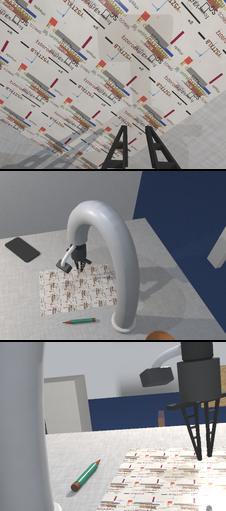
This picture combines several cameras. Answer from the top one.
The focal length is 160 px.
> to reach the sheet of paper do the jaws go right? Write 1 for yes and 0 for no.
0
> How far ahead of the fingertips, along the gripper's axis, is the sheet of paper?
~4.4 cm.
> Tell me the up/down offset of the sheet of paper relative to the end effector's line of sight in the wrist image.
Up by 3.5 cm.
